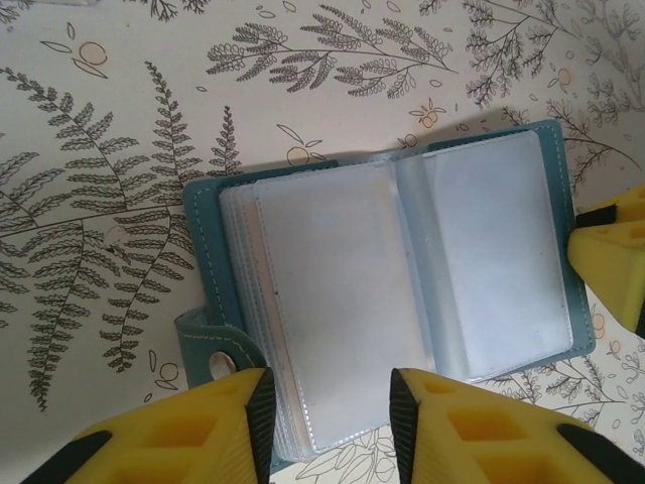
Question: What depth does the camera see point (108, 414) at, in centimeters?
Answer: Approximately 12 centimeters.

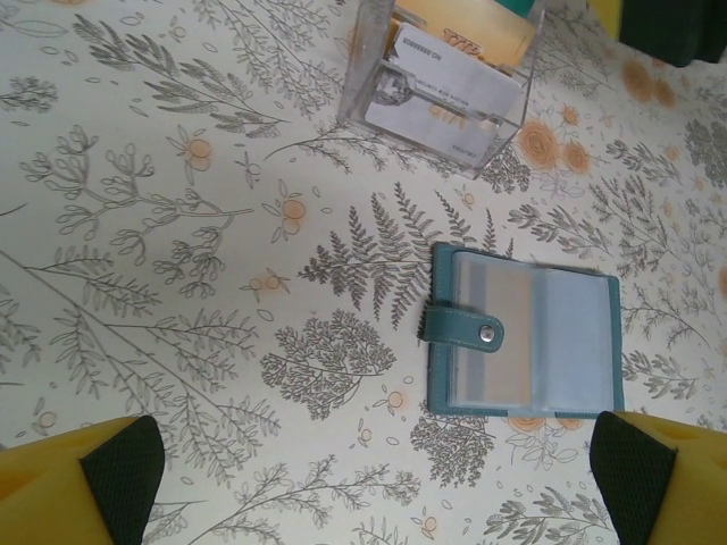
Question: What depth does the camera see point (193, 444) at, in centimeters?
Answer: Approximately 20 centimeters.

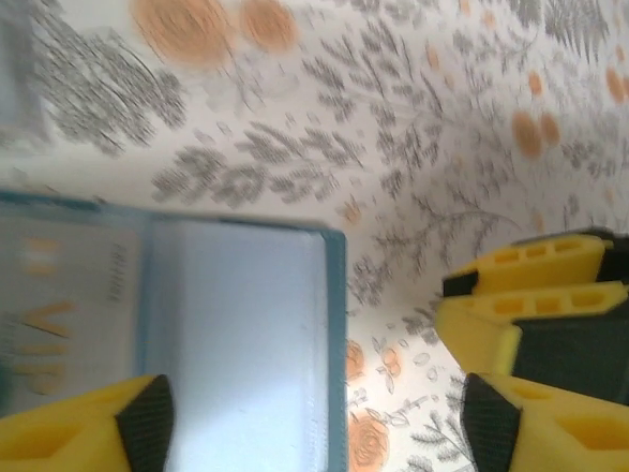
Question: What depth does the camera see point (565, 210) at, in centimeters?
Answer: Approximately 33 centimeters.

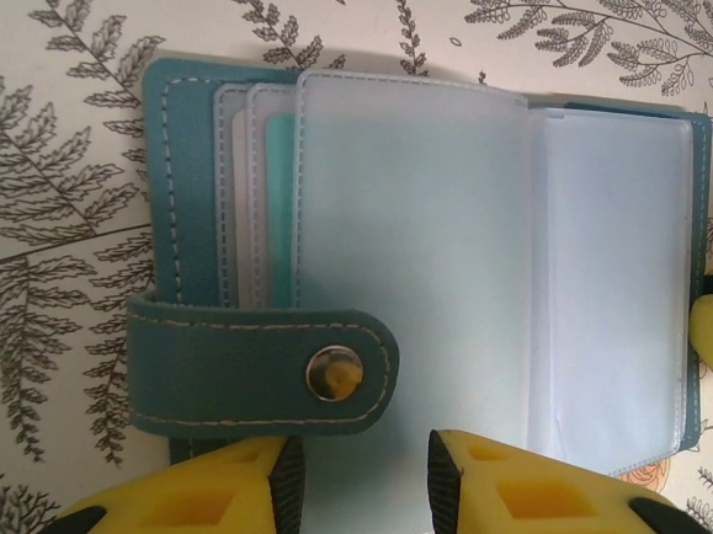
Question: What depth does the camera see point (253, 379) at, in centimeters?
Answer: Approximately 8 centimeters.

